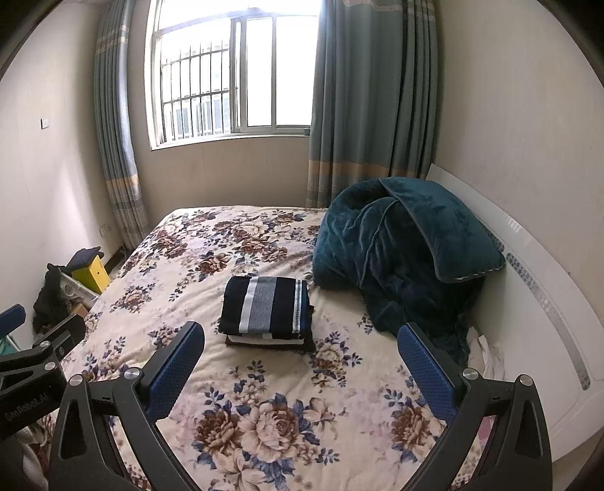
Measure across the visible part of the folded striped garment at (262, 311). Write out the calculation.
True size ≈ 27.8 cm
Edges: (222, 308), (311, 316)
Size in pixels = sqrt((311 - 222)^2 + (316 - 308)^2) = 89 px
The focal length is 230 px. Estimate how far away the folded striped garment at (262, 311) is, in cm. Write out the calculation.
Distance = focal length * true size / size in pixels = 230 * 27.8 / 89 = 71.8 cm
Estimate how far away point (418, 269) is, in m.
0.76
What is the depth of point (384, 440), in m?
0.45
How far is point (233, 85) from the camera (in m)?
1.24
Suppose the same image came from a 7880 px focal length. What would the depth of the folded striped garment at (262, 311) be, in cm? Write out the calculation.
Distance = focal length * true size / size in pixels = 7880 * 27.8 / 89 = 2461.4 cm
